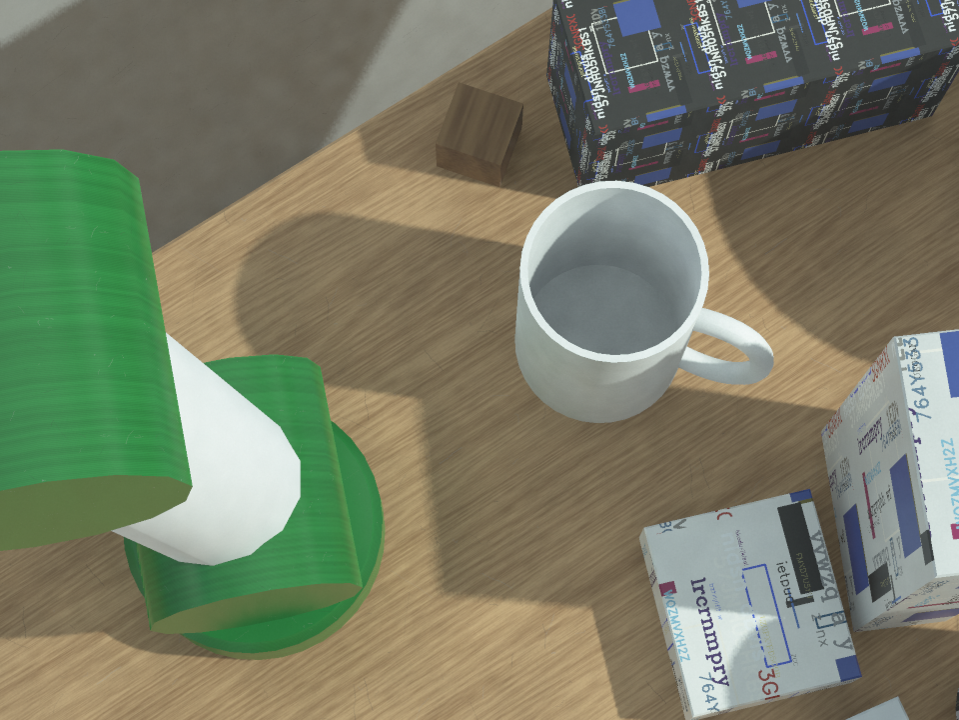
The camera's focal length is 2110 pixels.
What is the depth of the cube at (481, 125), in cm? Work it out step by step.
True size ≈ 4.1 cm
Opposite edges: (465, 175), (492, 93)
Size in pixels = √((492 - 465)² + (175 - 93)²) = 86 px
Distance from the camera = focal length × true size / size in pixels = 2110 × 4.1 / 86 = 100.6 cm
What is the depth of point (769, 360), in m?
0.871
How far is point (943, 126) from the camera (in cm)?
97.9
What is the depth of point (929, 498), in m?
0.765
